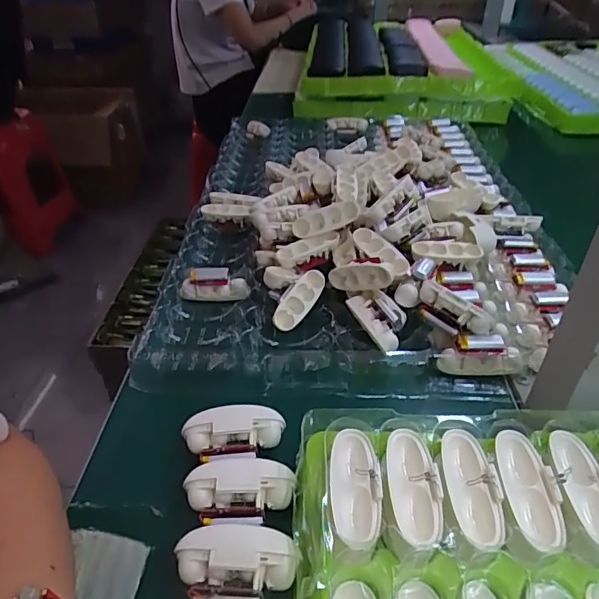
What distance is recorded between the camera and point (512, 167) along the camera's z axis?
92.7 centimetres

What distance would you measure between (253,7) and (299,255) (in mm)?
1892

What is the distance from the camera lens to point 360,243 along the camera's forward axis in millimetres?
443

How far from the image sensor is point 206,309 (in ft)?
1.495

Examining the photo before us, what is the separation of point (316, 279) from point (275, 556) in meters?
0.235

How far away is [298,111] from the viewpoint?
0.913m

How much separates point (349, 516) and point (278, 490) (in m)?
0.048

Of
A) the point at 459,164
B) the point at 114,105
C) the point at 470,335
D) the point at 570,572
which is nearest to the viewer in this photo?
the point at 570,572

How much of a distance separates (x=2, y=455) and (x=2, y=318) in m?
1.610

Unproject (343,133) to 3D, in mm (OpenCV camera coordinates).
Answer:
(73, -271, 796)

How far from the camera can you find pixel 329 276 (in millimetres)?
433

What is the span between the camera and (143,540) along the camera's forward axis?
0.282 meters

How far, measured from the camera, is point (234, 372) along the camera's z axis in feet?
1.246

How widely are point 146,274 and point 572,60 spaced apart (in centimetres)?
127.9

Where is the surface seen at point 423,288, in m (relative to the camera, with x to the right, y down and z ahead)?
(0.102, -0.009, 0.398)

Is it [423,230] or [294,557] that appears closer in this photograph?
[294,557]

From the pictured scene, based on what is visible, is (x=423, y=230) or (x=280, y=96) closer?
(x=423, y=230)

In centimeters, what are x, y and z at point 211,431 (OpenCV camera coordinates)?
(-5.7, 8.6, 31.6)

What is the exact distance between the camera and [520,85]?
0.857 meters

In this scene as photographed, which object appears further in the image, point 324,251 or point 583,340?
point 324,251

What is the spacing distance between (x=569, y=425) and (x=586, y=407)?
15 mm

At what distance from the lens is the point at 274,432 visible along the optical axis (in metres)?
0.320

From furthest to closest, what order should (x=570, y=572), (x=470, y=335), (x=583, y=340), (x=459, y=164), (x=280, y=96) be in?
(x=280, y=96) → (x=459, y=164) → (x=470, y=335) → (x=583, y=340) → (x=570, y=572)
